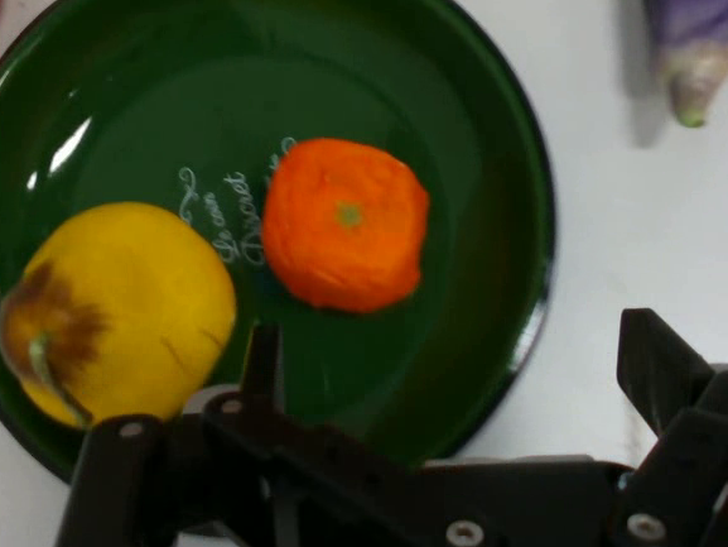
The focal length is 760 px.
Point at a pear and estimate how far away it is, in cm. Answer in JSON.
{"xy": [124, 311], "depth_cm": 23.3}
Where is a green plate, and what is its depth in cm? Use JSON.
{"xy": [299, 65], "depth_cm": 30.9}
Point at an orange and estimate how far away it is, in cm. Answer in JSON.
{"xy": [346, 222], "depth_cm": 25.0}
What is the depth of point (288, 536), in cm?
11.5
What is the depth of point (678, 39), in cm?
27.6
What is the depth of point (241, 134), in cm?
30.5
